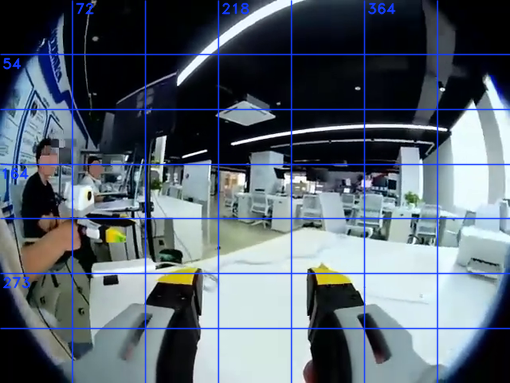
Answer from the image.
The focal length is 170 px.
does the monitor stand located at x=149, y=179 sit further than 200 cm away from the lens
Nope
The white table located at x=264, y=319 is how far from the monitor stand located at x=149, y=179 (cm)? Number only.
98
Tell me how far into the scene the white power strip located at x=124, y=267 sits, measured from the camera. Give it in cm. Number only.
35
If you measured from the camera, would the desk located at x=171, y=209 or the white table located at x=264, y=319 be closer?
white table
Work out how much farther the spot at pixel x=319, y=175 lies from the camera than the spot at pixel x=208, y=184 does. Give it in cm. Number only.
189
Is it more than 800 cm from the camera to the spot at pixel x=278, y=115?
Nope
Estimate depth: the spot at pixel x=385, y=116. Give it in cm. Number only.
264
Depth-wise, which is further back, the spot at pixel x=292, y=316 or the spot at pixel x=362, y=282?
spot at pixel x=362, y=282
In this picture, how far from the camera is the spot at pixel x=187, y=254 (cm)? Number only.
192
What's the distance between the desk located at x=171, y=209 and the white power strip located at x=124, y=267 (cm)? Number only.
159
